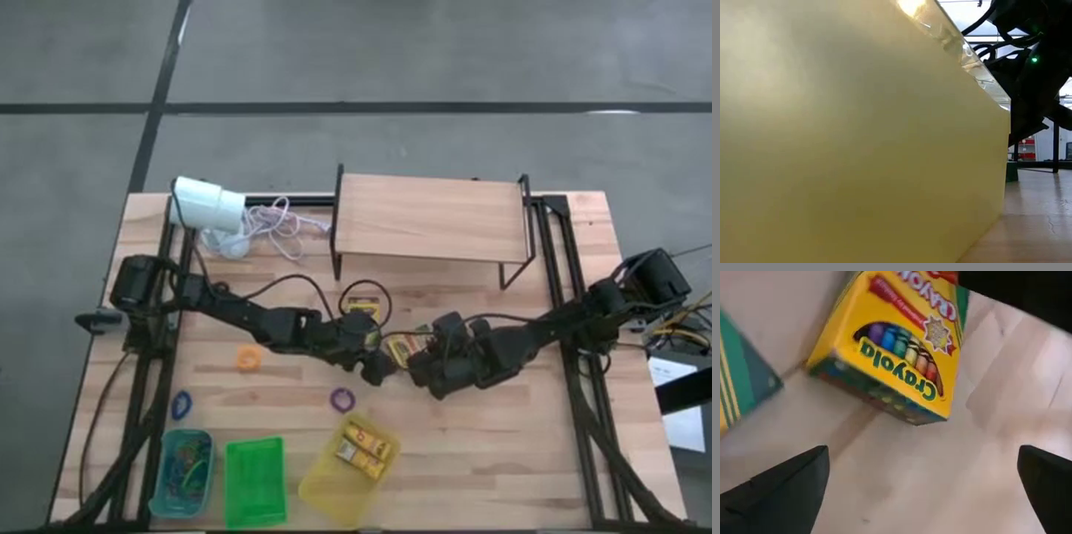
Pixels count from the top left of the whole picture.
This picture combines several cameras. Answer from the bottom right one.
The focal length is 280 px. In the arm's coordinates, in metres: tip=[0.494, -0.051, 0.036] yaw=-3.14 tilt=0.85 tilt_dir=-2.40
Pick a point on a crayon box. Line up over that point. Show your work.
Crayon box: at (894, 330)
Where the gripper would land: (860, 456)
Offset right in the picture ≈ 0.001 m
Offset up in the picture ≈ 0.061 m
Picture right, in the arm's axes = (cos(yaw), sin(yaw)) = (cos(-3.14), sin(-3.14)) = (-1.000, -0.002)
Picture up, in the arm's axes = (-sin(yaw), cos(yaw)) = (0.002, -1.000)
Move = offset right × picture right + offset up × picture up = 0.001 × (-1.000, -0.002) + 0.061 × (0.002, -1.000) = (-0.001, -0.061) m
Target = tip + move = (0.494, -0.051) + (-0.001, -0.061) = (0.493, -0.112) m
Distance to move = √((-0.001)² + (-0.061)²) = 0.061 m
Already lined up (within 0.02 m)? 0.061 ≥ 0.02, so no
